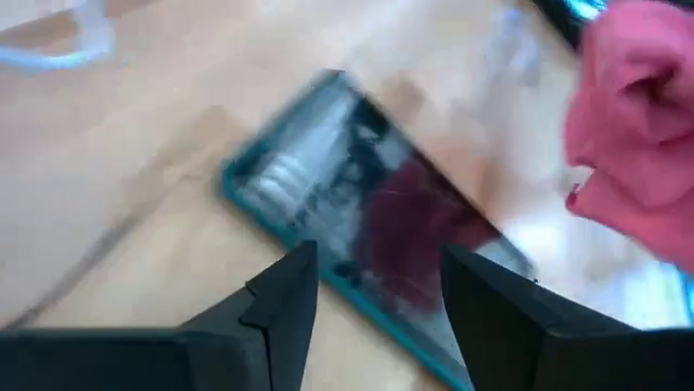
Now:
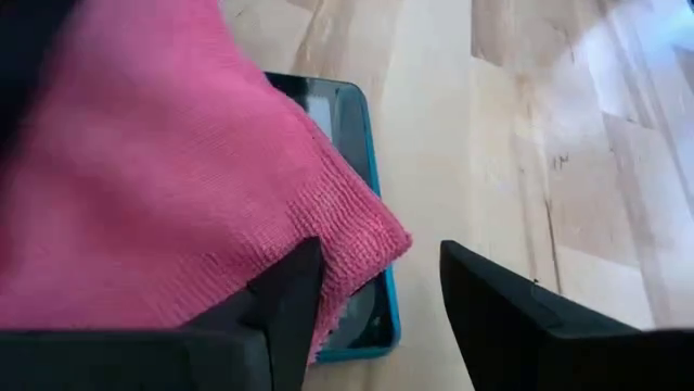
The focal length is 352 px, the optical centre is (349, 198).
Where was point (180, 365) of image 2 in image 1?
on the gripper
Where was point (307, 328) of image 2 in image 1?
on the gripper
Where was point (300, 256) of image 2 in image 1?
on the gripper
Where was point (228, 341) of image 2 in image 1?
on the gripper
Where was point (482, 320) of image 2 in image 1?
on the gripper
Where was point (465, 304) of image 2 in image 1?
on the gripper
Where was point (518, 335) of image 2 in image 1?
on the gripper
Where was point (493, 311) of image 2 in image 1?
on the gripper
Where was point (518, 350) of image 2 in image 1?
on the gripper
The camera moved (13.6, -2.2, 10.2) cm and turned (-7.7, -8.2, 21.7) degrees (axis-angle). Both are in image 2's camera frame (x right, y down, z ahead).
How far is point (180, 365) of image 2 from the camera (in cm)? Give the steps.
Same point in image 1: it moves with the camera, so can't triangulate
Depth by eye ≈ 3.5 cm
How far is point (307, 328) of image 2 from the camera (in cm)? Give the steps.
Same point in image 1: it moves with the camera, so can't triangulate
Depth by eye ≈ 8.8 cm
